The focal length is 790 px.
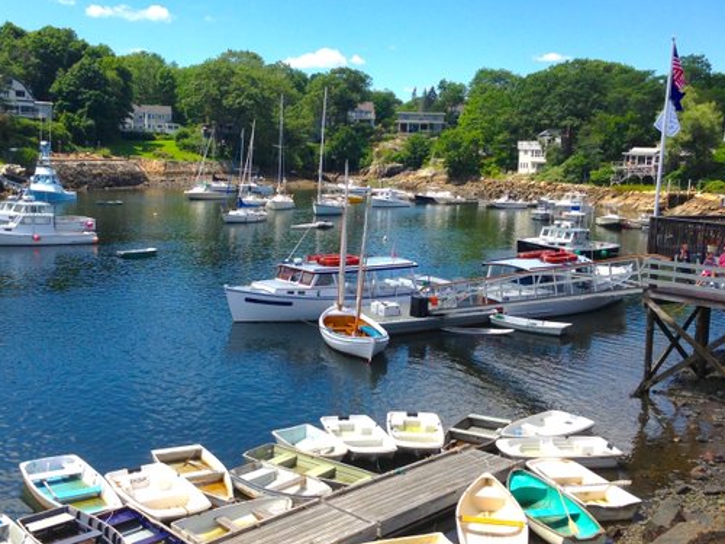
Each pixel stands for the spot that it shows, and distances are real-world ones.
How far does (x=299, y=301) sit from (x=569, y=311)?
53.6ft

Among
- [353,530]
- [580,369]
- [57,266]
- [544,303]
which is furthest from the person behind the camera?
[57,266]

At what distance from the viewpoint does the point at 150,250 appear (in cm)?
6419

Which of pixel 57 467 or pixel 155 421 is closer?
pixel 57 467

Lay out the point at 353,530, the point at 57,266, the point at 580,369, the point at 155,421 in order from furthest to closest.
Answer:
the point at 57,266, the point at 580,369, the point at 155,421, the point at 353,530

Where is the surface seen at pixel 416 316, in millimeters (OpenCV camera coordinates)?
(2821, 2341, 41374)

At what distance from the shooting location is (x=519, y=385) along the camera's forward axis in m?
34.2

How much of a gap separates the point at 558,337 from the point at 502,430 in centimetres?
1702

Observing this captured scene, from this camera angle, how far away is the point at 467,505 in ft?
66.4

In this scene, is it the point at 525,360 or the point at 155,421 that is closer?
the point at 155,421

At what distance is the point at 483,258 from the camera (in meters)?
69.9

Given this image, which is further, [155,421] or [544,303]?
[544,303]

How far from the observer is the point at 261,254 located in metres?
68.4

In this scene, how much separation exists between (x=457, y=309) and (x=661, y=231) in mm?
13635

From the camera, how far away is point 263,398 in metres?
31.4

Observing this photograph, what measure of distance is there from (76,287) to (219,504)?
34.2 meters

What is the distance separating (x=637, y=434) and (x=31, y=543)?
65.2 ft

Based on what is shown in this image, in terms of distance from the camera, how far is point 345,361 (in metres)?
36.7

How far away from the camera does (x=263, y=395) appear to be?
31.7 m

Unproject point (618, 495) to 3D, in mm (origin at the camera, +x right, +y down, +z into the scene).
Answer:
(6876, 6006, 21595)

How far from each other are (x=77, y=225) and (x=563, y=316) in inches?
1767

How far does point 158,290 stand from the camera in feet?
167

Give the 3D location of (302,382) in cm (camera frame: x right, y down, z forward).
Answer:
(-256, 469, 3370)
